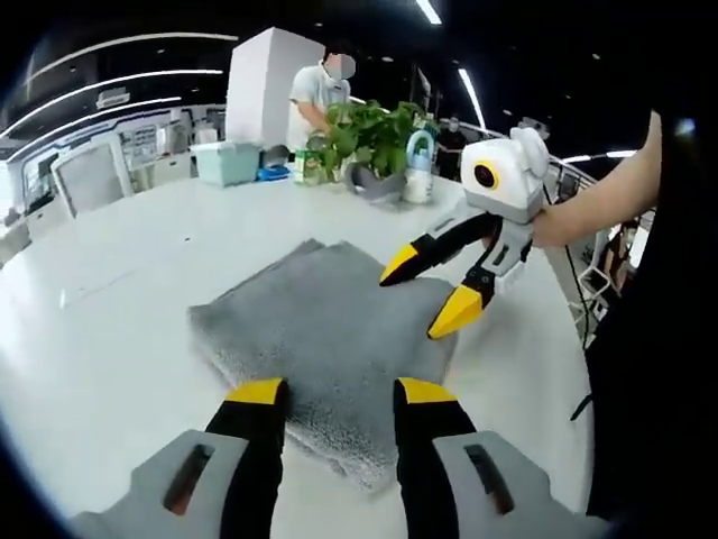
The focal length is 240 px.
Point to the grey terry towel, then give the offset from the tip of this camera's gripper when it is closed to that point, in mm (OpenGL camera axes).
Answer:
[325, 337], offset (-12, 10, -23)

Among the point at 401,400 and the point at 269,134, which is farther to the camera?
the point at 269,134

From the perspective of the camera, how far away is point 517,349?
0.20 metres

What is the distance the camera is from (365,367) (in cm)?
13.0

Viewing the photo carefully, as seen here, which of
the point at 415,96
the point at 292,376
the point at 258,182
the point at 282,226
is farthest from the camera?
the point at 415,96

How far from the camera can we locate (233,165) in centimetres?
59.2

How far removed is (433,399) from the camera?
8.6 cm

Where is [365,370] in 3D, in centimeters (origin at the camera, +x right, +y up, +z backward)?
(0.9, -5.6, -12.9)

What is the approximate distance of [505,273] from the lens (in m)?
0.16

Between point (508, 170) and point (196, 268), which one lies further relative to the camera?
point (196, 268)

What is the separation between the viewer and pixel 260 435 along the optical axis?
6.3cm

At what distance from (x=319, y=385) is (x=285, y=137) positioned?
3.48 m

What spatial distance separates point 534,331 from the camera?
0.731 ft

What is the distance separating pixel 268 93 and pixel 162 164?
164.9 centimetres

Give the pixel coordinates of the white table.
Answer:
(123, 281)

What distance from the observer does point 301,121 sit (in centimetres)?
117.6

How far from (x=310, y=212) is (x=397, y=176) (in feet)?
0.74

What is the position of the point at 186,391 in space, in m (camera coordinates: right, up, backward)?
(-0.115, -0.084, -0.124)

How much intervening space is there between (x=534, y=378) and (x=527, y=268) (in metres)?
0.30
